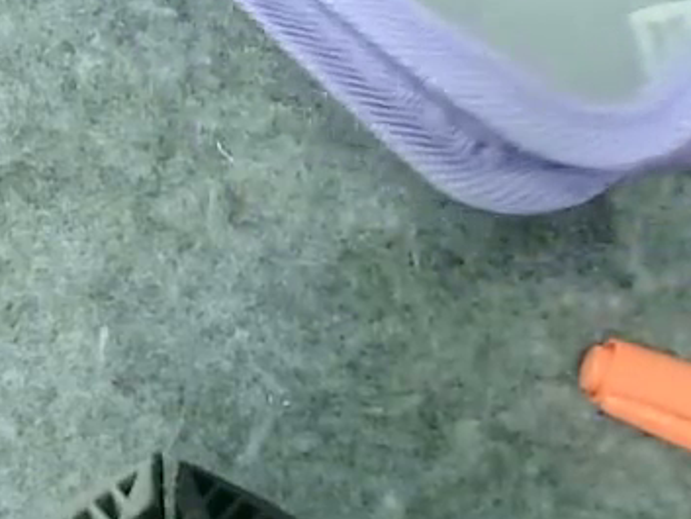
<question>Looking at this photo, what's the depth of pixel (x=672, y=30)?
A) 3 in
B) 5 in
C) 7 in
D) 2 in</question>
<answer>C</answer>
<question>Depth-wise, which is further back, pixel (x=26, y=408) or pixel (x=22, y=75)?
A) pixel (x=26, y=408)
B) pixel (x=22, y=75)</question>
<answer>B</answer>
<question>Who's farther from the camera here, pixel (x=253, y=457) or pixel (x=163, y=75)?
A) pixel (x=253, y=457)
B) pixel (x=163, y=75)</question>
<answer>B</answer>
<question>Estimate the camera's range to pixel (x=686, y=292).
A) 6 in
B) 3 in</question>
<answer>A</answer>
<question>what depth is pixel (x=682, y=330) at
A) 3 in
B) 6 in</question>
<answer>B</answer>
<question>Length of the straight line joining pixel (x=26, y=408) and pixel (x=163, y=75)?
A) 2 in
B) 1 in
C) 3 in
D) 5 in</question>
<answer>C</answer>
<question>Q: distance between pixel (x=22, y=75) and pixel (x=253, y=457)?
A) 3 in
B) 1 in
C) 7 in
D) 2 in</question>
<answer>A</answer>
